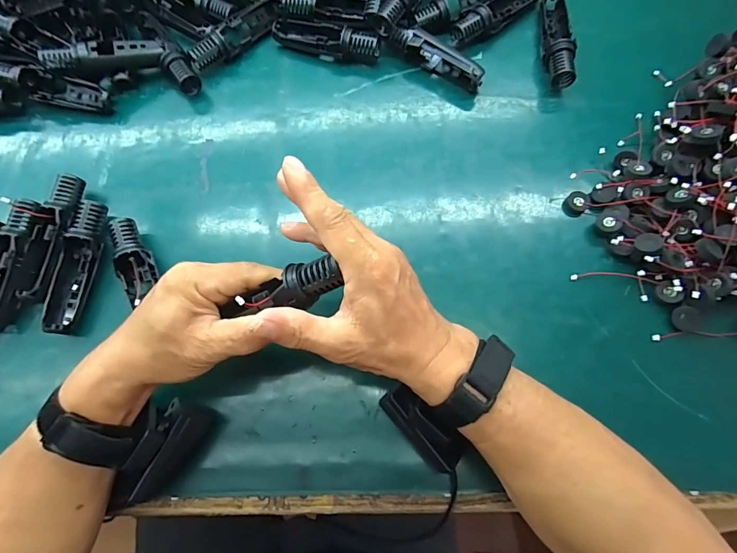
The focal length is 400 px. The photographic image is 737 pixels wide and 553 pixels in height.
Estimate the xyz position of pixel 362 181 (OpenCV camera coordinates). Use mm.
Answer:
(-6, -95, 399)

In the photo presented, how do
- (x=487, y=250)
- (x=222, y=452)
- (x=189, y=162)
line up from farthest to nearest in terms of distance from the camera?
(x=189, y=162) > (x=487, y=250) > (x=222, y=452)

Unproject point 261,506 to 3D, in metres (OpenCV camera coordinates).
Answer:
(-0.085, 0.182, 0.314)

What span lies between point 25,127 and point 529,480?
59.2cm

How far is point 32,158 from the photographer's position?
1.333ft

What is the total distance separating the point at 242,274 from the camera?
0.274 meters

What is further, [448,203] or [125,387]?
[448,203]

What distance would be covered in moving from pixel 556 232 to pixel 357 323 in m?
0.232

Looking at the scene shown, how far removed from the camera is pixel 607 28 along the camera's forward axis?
43.7 centimetres

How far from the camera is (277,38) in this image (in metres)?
0.442

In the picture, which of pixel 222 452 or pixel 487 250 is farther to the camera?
pixel 487 250

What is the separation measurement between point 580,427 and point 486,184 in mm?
234

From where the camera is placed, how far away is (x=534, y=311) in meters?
0.350

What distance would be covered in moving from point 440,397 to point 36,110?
0.526 m

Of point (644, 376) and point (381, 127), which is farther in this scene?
point (381, 127)

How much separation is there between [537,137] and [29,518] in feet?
1.675

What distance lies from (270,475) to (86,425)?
0.136 metres

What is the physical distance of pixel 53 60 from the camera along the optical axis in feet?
1.305

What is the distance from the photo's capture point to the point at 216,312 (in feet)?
0.904

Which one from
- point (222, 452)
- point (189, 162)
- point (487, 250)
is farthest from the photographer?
point (189, 162)

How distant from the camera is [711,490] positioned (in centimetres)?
30.7

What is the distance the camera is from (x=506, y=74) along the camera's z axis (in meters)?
0.435

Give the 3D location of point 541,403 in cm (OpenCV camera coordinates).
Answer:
(11.4, 8.3, 26.1)
